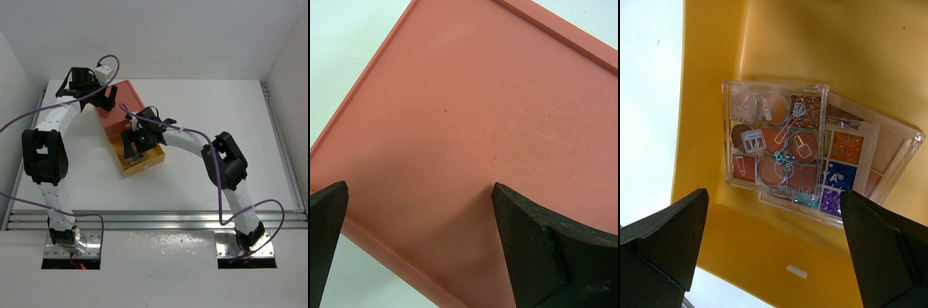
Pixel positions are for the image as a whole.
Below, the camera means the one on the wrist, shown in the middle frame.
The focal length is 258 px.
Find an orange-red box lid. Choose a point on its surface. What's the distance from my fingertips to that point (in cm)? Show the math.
Where the fingertips would meet: pixel (419, 188), depth ≈ 14.9 cm
Orange-red box lid: pixel (481, 97), depth ≈ 15.8 cm
Forward = object depth - fingertip depth = 15.8 - 14.9 = 0.9 cm
Right of the fingertips ≈ 3.8 cm
Down from the fingertips ≈ -5.4 cm
Straight-line distance = sqrt(forward^2 + right^2 + down^2) = sqrt(0.9^2 + 3.8^2 + (-5.4)^2) = 6.7 cm
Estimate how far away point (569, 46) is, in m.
0.155
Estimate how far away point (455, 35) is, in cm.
16.1
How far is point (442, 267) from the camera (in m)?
0.154
